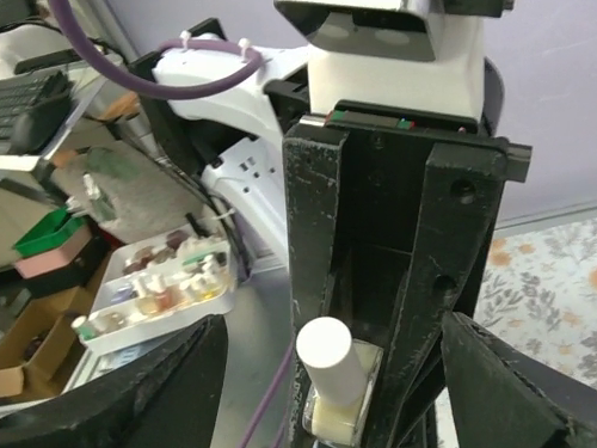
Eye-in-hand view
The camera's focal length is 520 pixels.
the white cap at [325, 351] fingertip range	1.0 cm
